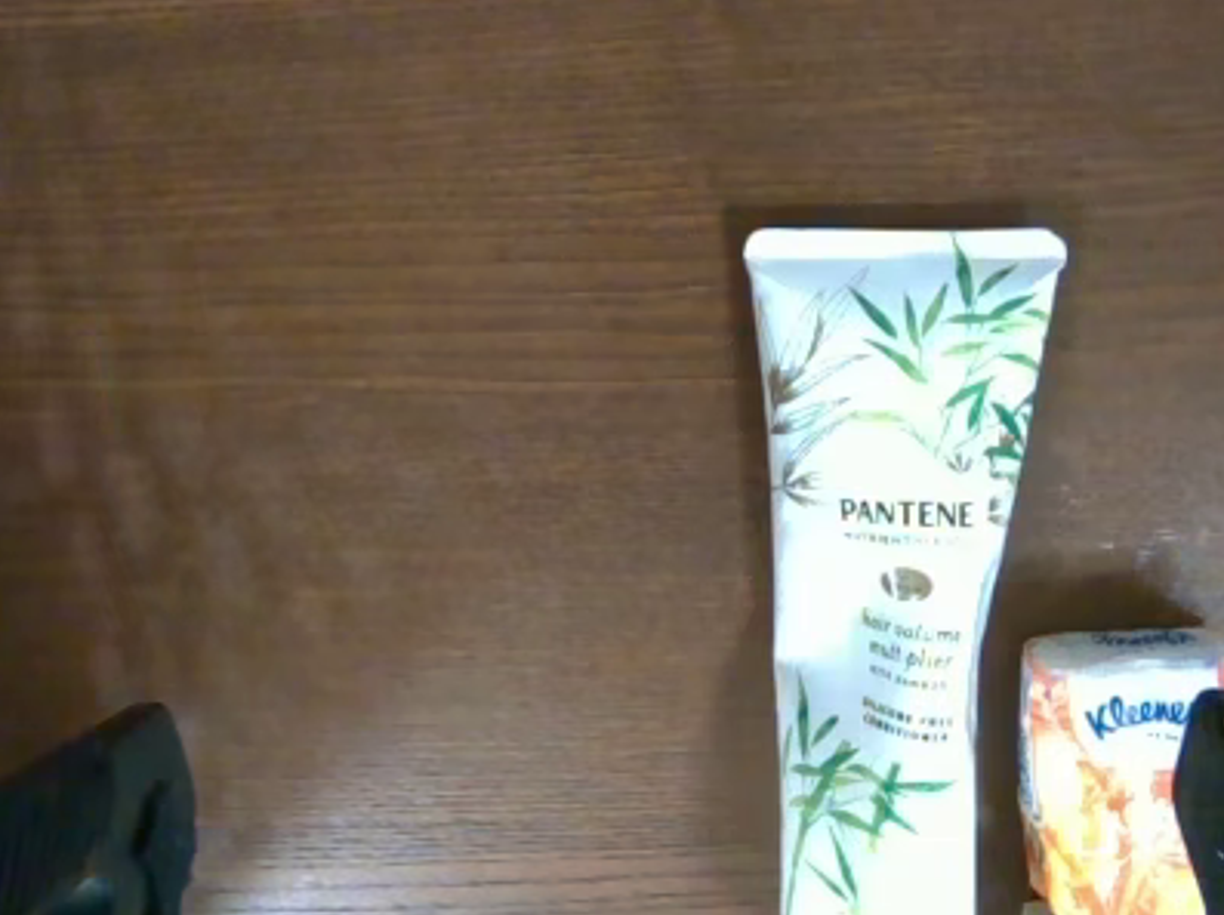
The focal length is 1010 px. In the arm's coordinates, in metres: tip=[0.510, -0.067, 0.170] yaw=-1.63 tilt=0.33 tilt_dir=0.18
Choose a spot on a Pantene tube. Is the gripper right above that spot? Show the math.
Pantene tube: pixel (904, 315)
Going straight down, the gripper lands at: (740, 436)
Gap right in the image ≈ 0.039 m
Gap up in the image ≈ 0.033 m
Image right, in the arm's axes = (cos(yaw), sin(yaw)) = (cos(-1.63), sin(-1.63)) = (-0.059, -0.998)
Image up, in the arm's axes = (-sin(yaw), cos(yaw)) = (0.998, -0.059)
Move = gap right × image right + gap up × image up = 0.039 × (-0.059, -0.998) + 0.033 × (0.998, -0.059) = (0.031, -0.041) m
New position = tip + move = (0.510, -0.067) + (0.031, -0.041) = (0.541, -0.108) m
Distance to move = √(0.031² + (-0.041)²) = 0.051 m
Lined up (within 0.02 m)? 0.051 ≥ 0.02, so no
